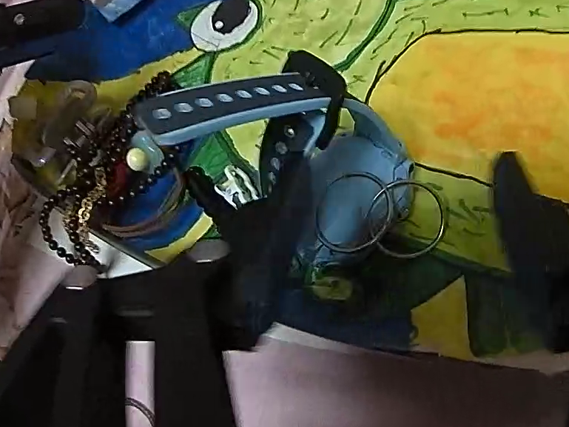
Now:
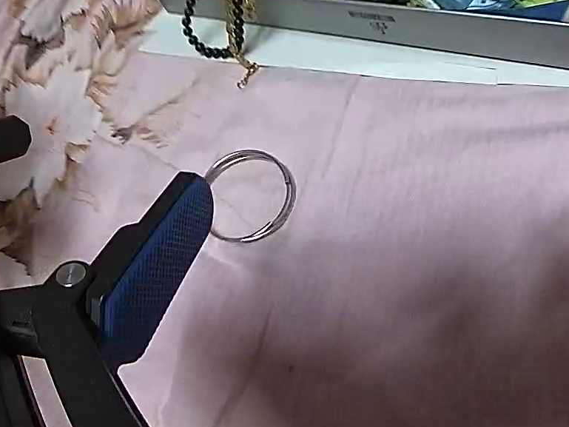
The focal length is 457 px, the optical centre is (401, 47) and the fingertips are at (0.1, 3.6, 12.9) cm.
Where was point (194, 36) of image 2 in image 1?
[60, 249]
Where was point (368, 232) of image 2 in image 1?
out of view
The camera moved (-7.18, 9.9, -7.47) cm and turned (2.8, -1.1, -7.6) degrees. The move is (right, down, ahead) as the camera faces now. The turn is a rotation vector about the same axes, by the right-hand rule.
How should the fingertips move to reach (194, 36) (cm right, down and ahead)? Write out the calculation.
Match in image 1: (60, 249)
Lens distortion: too large to triangulate
Depth ~ 24.8 cm
Right of the camera ~ -12.1 cm
Down from the camera ~ -0.6 cm
Offset = (right, down, depth) - fingertips = (-12.1, -0.6, 24.8) - (0.1, 3.6, 12.9) = (-12.2, -4.2, 11.9) cm
Between the fingers? no
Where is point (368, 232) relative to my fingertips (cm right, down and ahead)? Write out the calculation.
Match in image 1: out of view, so can't triangulate
Depth ~ 16.2 cm
Right of the camera ~ -1.2 cm
Down from the camera ~ 7.0 cm
Offset = (right, down, depth) - fingertips = (-1.2, 7.0, 16.2) - (0.1, 3.6, 12.9) = (-1.3, 3.4, 3.3) cm
Between the fingers? no
